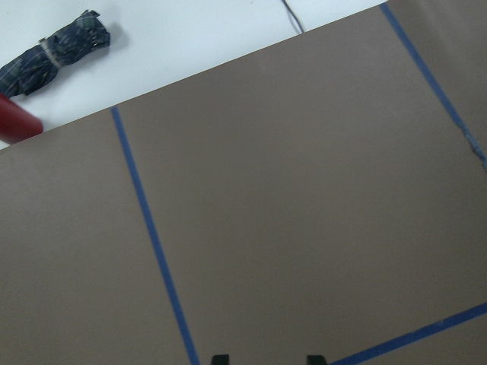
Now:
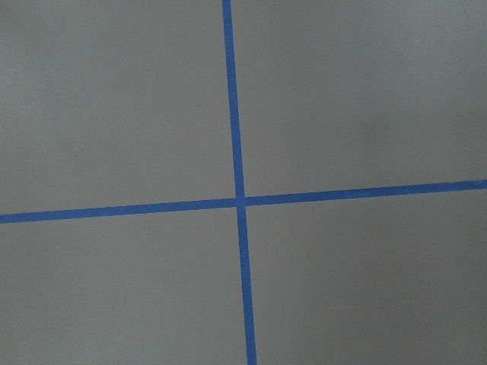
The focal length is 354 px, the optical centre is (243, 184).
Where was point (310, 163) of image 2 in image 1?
[266, 354]
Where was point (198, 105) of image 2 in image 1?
[144, 323]
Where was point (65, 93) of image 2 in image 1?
[18, 347]
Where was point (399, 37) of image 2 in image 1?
[313, 200]
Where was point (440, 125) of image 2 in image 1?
[380, 276]
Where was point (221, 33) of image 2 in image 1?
[150, 245]
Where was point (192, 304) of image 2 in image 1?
out of view
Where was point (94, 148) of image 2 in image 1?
out of view
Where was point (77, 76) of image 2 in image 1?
[26, 327]
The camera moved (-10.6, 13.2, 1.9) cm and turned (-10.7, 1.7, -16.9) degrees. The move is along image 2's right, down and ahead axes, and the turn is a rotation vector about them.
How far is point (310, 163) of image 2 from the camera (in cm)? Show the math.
In image 1: (266, 354)
Lens distortion: small
Corrected for the turn = (266, 354) rotated by (10.7, -1.7, 16.9) degrees = (217, 277)
Parallax in y = 277 − 163 = 114 px
Pixels from centre = 277 − 184 = 93 px
Depth = (focal length × move down − pixels from centre × move ahead) ÷ parallax = (354 × 13.2 − 93 × 1.9) ÷ 114 = (4672.8 − 176.7) ÷ 114 = 4496.1 ÷ 114 = 39.4 cm
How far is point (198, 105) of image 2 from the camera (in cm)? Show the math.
In image 1: (144, 323)
Lens distortion: small
Corrected for the turn = (144, 323) rotated by (10.7, -1.7, 16.9) degrees = (112, 219)
Parallax in y = 219 − 105 = 114 px
Pixels from centre = 219 − 184 = 35 px
Depth = (focal length × move down − pixels from centre × move ahead) ÷ parallax = (354 × 13.2 − 35 × 1.9) ÷ 114 = (4672.8 − 66.5) ÷ 114 = 4606.3 ÷ 114 = 40.4 cm
